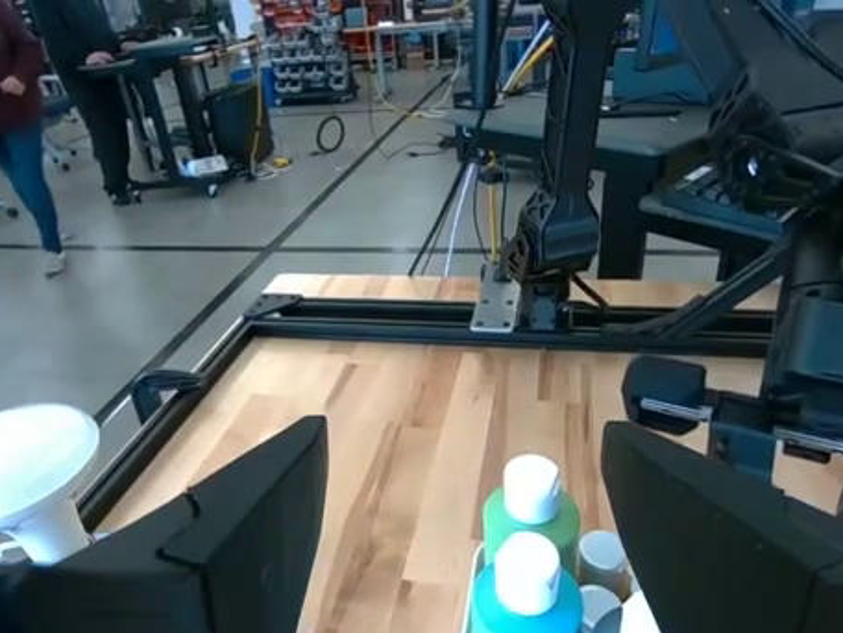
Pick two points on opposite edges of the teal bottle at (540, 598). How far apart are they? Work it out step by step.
Real size ≈ 4.8 cm
Edge pixels: (472, 598), (581, 598)
Apparent size = 581 - 472 = 109 px
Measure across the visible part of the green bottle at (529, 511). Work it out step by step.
Real size ≈ 4.9 cm
Edge pixels: (483, 508), (578, 516)
Apparent size = sqrt((578 - 483)^2 + (516 - 508)^2) = 95 px
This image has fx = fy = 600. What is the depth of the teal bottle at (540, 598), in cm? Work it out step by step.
Depth = focal length * real size / apparent size = 600 * 4.8 / 109 = 26.4 cm
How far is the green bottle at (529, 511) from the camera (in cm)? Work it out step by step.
Depth = focal length * real size / apparent size = 600 * 4.9 / 95 = 30.9 cm
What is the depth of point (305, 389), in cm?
66.0
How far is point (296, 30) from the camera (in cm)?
522.9
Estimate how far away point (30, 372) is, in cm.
235.0
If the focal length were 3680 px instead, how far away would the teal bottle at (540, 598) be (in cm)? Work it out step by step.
Depth = focal length * real size / apparent size = 3680 * 4.8 / 109 = 162.1 cm
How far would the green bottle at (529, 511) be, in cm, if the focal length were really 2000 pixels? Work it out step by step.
Depth = focal length * real size / apparent size = 2000 * 4.9 / 95 = 103.2 cm
